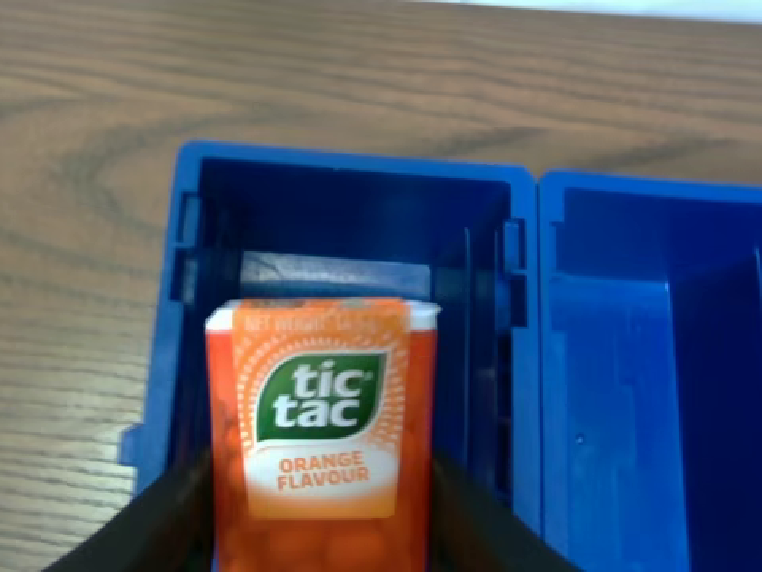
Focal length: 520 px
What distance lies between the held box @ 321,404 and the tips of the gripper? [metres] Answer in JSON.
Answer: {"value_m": 0.021}
